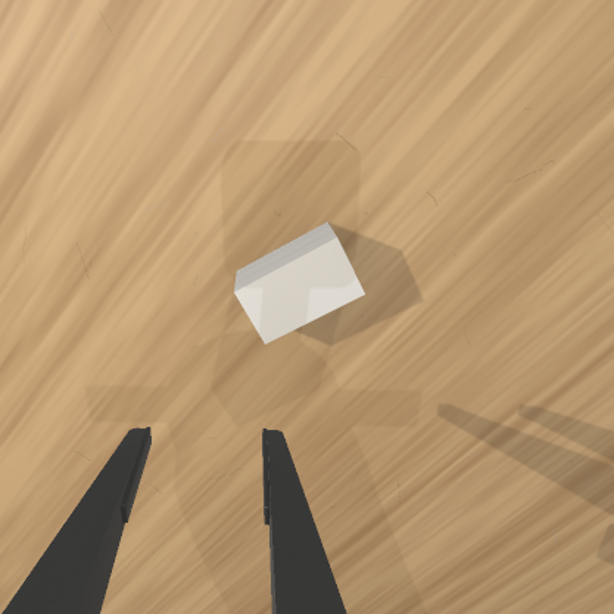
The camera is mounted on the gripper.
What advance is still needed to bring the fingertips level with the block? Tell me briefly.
Still 6.7 cm.
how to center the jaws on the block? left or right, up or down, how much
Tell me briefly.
Roughly 2.6 cm to the right and 1.5 cm up.
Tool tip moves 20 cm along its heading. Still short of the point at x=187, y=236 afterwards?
No.
